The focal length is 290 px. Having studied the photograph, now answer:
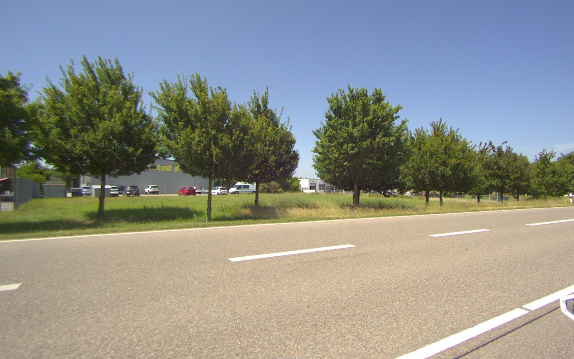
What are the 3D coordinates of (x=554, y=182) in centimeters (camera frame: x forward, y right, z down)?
(3428, 3091, 13)

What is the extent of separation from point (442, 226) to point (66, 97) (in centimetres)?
1819

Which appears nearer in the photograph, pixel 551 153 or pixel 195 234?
pixel 195 234

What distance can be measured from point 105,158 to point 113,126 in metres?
1.59

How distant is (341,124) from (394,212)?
669 centimetres

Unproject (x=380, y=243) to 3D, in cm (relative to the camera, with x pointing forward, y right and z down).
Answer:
(712, 220, 142)

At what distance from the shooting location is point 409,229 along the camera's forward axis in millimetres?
9240

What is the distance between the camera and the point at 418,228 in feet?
30.3

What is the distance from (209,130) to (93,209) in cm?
1117

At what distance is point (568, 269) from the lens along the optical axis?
524 centimetres

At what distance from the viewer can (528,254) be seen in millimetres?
6287

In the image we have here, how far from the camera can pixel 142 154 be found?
18.1m

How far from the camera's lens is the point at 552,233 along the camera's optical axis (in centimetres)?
904

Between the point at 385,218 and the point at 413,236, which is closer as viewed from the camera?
the point at 413,236

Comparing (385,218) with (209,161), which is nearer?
(385,218)

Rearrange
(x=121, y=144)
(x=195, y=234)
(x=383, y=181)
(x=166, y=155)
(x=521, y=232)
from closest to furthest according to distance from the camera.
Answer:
(x=195, y=234) < (x=521, y=232) < (x=166, y=155) < (x=121, y=144) < (x=383, y=181)

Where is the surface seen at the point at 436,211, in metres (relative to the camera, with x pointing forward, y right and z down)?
(14.60, 7.33, 1.44)

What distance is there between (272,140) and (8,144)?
509 inches

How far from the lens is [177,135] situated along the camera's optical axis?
13628mm

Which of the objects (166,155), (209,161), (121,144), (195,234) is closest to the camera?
(195,234)

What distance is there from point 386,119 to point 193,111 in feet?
36.9

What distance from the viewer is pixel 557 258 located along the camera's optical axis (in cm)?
598

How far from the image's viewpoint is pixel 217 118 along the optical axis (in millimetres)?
13625
